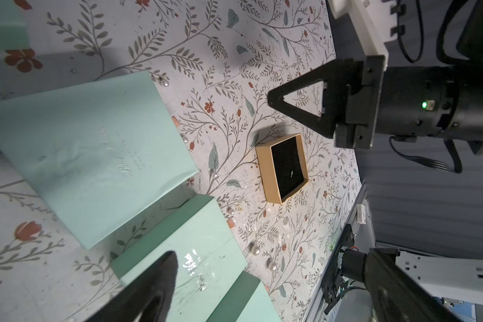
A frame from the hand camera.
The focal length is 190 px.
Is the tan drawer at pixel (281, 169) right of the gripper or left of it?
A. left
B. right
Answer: B. right
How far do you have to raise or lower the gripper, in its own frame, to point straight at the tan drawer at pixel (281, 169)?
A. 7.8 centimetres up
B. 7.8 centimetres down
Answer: B. 7.8 centimetres down
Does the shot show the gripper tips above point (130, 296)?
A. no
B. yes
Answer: B. yes
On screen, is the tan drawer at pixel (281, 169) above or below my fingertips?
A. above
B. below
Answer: A. above
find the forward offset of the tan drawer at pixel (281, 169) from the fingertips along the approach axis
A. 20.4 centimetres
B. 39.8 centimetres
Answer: A. 20.4 centimetres
